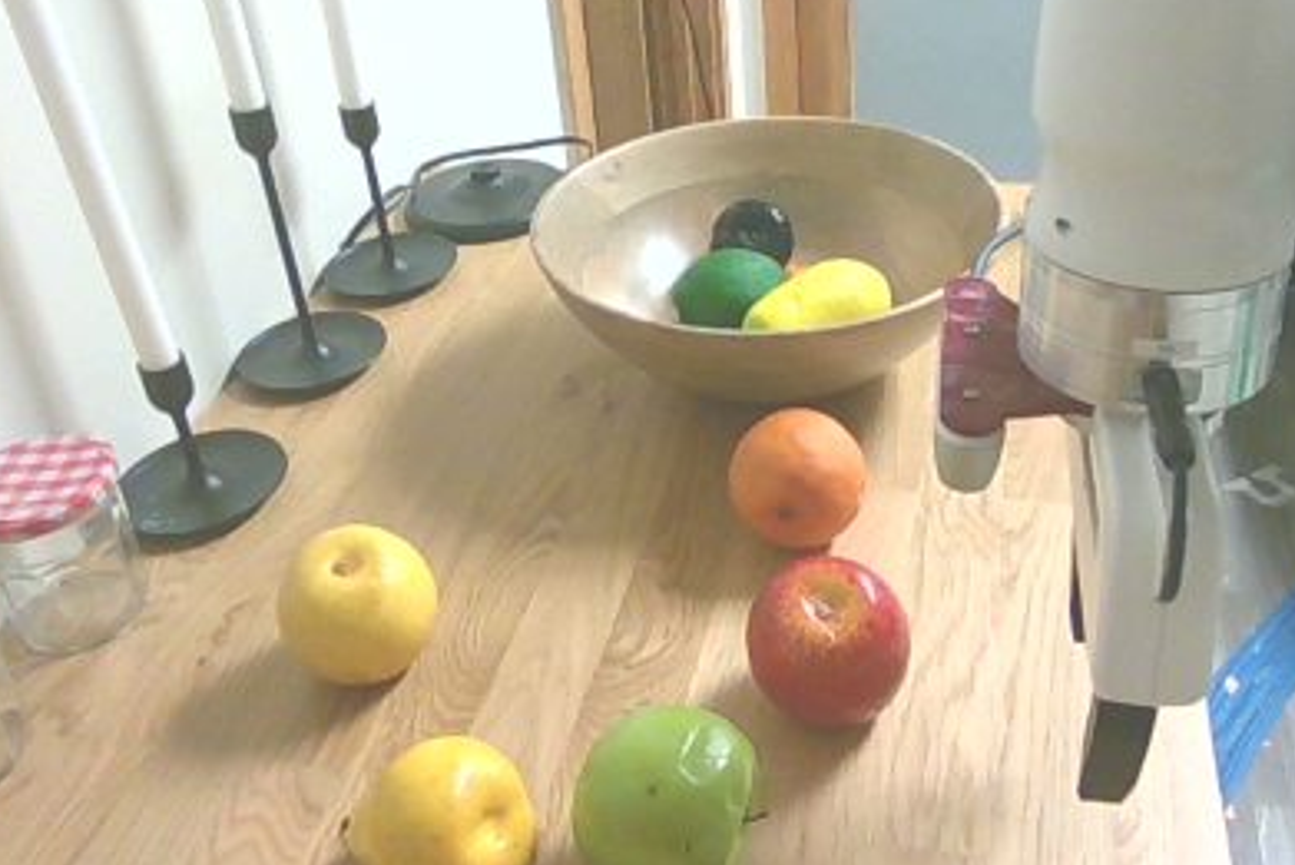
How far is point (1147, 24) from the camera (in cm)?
37.2
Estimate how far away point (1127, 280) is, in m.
0.41
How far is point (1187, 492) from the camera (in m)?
0.39
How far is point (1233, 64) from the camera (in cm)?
37.0
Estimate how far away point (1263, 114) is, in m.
0.38
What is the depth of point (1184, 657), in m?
0.40
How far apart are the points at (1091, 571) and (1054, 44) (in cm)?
17.2
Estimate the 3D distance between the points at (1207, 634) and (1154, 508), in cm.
4.3
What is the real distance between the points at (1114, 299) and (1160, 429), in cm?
4.4
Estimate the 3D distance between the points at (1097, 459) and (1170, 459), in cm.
4.4
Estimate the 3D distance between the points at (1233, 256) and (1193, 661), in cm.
12.4
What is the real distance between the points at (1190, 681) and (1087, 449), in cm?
9.5
